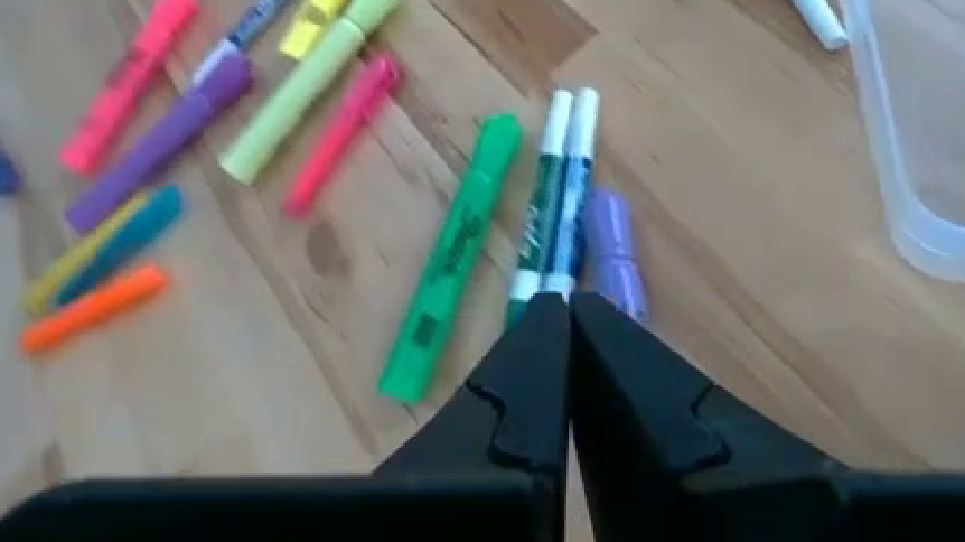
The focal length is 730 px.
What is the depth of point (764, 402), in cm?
23.4
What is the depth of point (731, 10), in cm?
29.5
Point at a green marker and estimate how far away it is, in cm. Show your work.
Position in the image: (457, 249)
Endpoints: (397, 400), (512, 116)
Size in the image = sqrt((512 - 397)**2 + (400 - 116)**2) = 306 px
Real size ~ 11.9 cm
Depth = focal length * real size / size in the image = 730 * 11.9 / 306 = 28.4 cm
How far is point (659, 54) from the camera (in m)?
0.298
